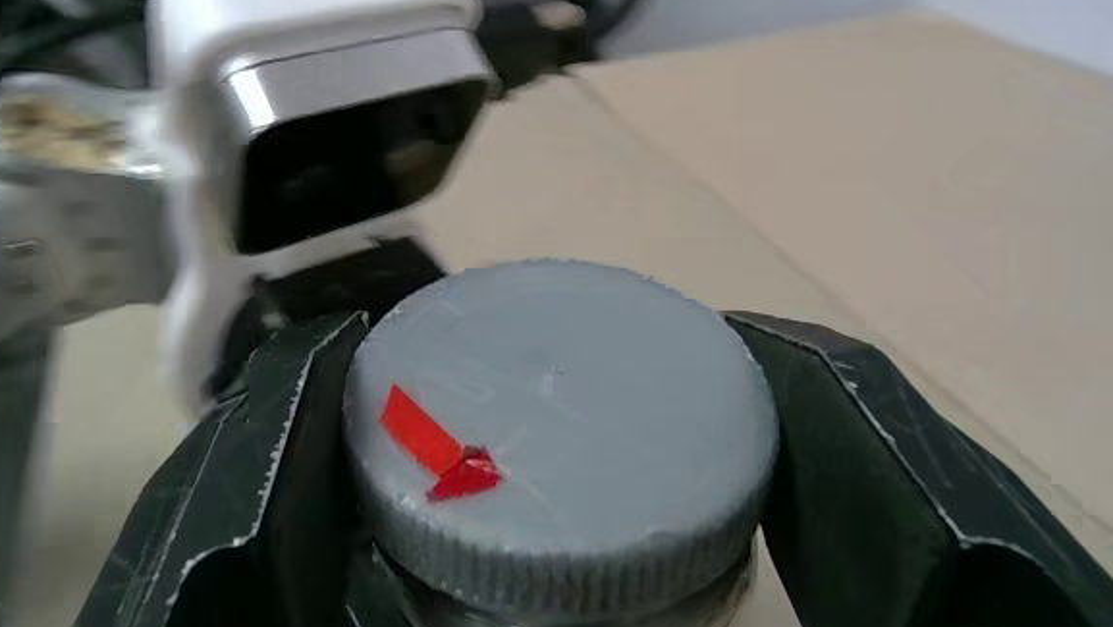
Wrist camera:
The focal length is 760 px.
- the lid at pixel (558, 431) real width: 4 centimetres
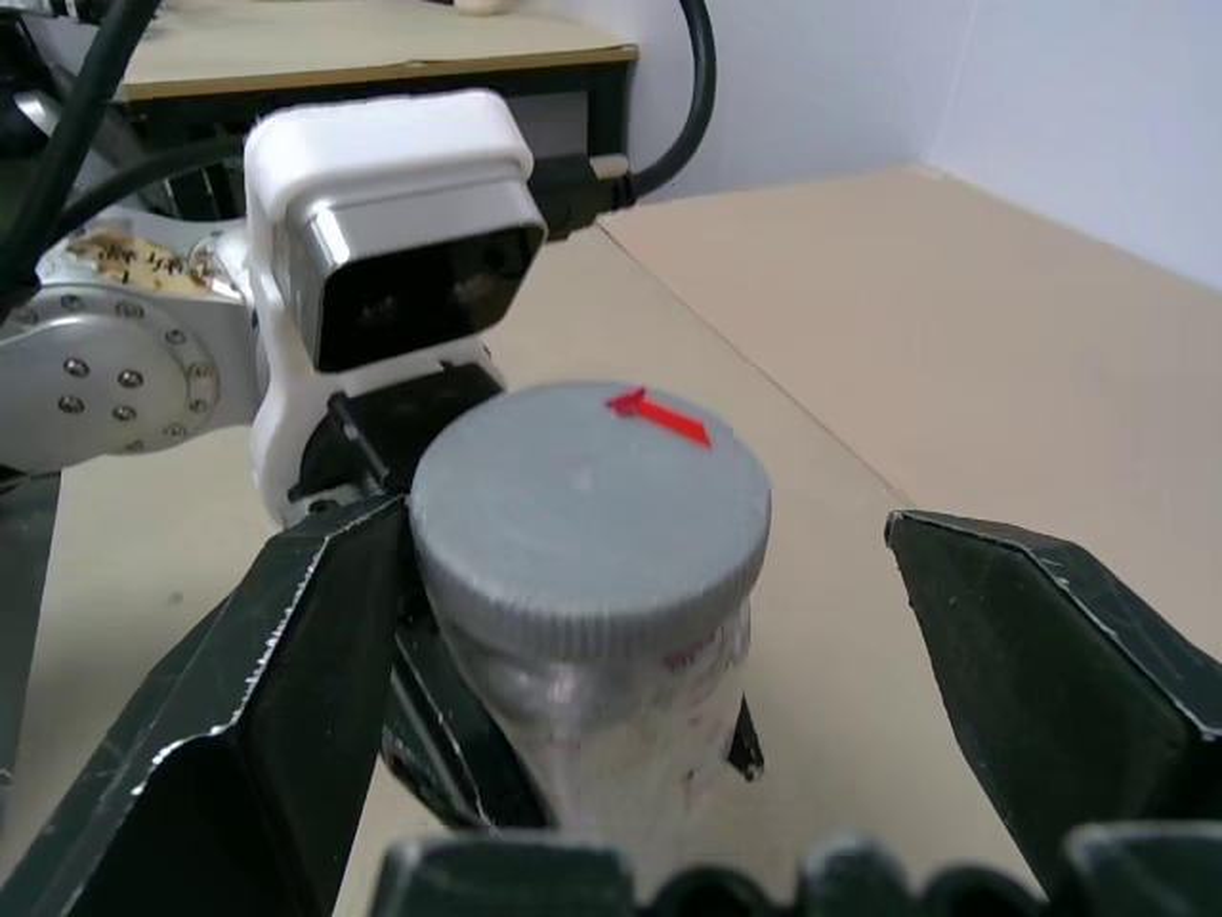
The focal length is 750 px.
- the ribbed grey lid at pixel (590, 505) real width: 5 centimetres
